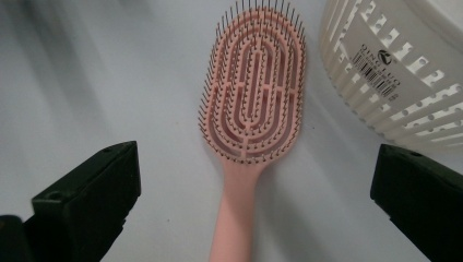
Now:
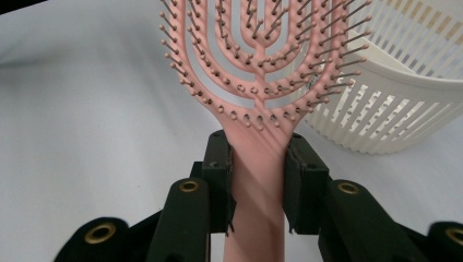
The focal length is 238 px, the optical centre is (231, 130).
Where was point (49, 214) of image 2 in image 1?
hidden
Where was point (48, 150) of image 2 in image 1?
[27, 146]
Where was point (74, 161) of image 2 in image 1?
[61, 160]
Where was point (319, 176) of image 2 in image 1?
on the gripper
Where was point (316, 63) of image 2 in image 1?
moved
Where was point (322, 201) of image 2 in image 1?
on the gripper
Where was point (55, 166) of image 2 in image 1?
[39, 167]
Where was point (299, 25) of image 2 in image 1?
moved
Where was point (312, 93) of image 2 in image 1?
moved
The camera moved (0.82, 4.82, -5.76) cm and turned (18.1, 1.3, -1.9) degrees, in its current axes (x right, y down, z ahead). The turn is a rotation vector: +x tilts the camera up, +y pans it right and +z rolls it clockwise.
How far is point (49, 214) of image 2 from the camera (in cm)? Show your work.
Same point in image 1: hidden, so can't triangulate
Estimated depth ≈ 20.4 cm
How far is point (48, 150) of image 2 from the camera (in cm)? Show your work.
Same point in image 1: (27, 146)
Lens distortion: small
Without the rotation = (27, 146) rotated by (-18.1, -1.3, 1.9) degrees = (0, 219)
Disparity in y = 219 − 150 = 69 px
Pixels from centre = 219 − 130 = 89 px
Depth = (focal length × move down − pixels from centre × move ahead) ÷ disparity = (238 × 4.82 − 89 × (-5.76)) ÷ 69 = (1147.16 − (-512.64)) ÷ 69 = 1659.8 ÷ 69 = 24.1 cm
